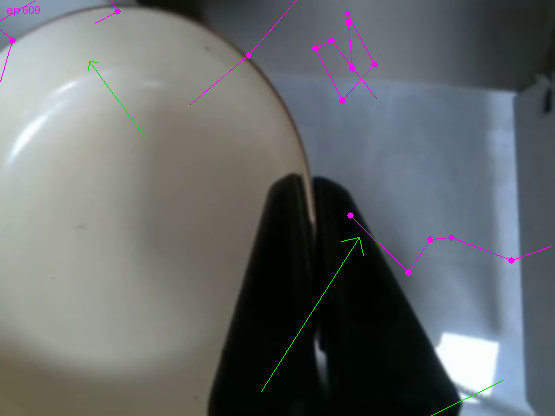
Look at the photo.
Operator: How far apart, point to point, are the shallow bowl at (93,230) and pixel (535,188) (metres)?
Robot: 0.416
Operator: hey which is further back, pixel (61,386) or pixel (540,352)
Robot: pixel (540,352)
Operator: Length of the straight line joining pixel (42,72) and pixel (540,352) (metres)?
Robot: 0.521
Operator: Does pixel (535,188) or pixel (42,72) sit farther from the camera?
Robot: pixel (535,188)
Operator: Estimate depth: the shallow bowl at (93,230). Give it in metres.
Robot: 0.176
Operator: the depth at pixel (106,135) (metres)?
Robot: 0.177
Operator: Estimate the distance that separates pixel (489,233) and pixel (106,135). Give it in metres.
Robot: 0.627
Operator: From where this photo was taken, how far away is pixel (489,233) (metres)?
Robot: 0.661
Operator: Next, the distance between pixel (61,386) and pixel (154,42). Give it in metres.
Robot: 0.131
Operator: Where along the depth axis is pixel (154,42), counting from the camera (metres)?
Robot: 0.161
